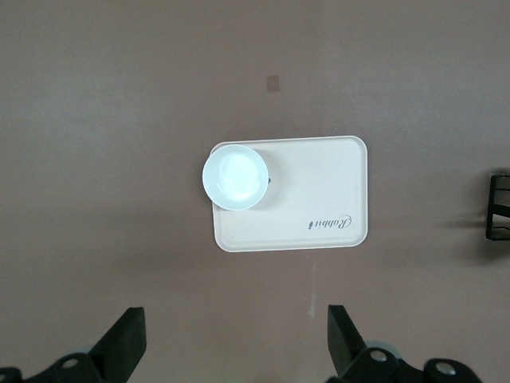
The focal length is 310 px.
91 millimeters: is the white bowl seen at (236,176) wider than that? Yes.
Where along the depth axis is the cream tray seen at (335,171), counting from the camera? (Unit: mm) 608 millimeters.
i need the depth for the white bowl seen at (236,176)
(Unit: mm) 594 millimeters.
